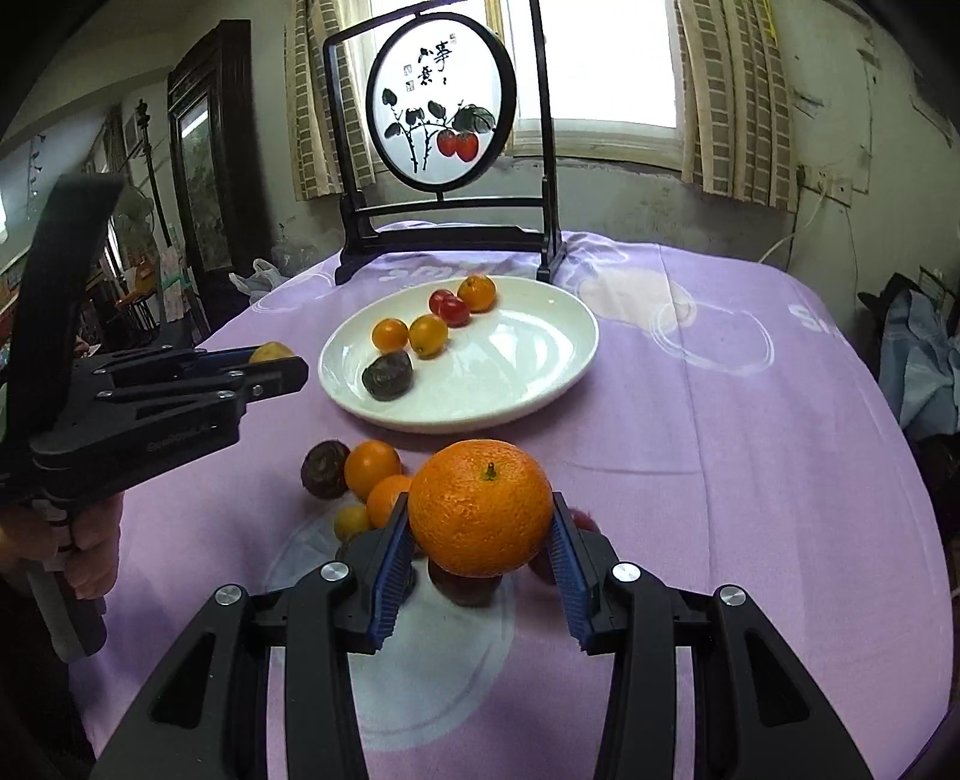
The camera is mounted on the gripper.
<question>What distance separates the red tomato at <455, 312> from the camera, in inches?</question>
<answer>15 inches</answer>
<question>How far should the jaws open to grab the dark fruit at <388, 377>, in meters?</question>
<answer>0.04 meters</answer>
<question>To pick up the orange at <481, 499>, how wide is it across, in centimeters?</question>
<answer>4 centimeters</answer>
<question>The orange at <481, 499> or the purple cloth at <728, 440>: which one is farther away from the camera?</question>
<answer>the purple cloth</answer>
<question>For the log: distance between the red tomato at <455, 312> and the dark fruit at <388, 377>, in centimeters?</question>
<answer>12 centimeters</answer>
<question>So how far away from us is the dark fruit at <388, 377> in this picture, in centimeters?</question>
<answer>29 centimeters</answer>
